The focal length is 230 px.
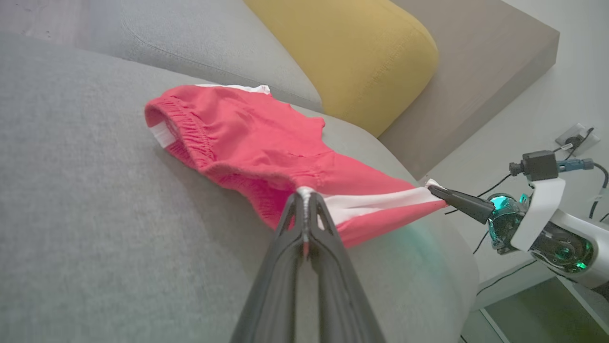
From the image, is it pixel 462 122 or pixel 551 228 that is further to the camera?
pixel 462 122

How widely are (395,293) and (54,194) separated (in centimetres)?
33.1

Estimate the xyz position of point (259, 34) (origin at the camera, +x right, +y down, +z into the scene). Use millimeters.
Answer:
(-146, -478, 742)

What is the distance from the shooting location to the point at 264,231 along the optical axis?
21.9 centimetres

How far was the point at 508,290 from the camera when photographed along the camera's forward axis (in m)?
0.768

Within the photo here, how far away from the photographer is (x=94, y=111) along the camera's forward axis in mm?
199

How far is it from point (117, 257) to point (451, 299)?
16.92 inches

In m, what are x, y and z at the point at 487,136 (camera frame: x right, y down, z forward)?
(0.772, -0.195, 0.956)

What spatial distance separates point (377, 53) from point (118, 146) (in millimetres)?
720

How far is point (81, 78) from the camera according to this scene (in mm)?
217

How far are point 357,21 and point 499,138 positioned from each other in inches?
29.37

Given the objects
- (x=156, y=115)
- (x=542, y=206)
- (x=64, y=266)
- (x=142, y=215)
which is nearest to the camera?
(x=64, y=266)

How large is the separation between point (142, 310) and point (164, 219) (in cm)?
6.3

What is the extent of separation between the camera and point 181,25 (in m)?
0.470

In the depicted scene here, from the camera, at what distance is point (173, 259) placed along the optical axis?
0.159m

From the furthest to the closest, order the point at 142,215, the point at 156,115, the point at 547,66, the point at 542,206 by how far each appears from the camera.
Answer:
the point at 547,66 > the point at 542,206 > the point at 156,115 > the point at 142,215

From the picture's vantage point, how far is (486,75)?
0.736 m

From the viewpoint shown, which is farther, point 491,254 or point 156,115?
point 491,254

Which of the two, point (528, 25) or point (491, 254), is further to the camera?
point (491, 254)

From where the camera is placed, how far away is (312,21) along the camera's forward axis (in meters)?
0.854

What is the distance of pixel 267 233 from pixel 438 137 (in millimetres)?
845

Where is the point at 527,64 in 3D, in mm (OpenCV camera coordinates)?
(682, -362, 672)

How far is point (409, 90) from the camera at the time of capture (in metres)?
0.795
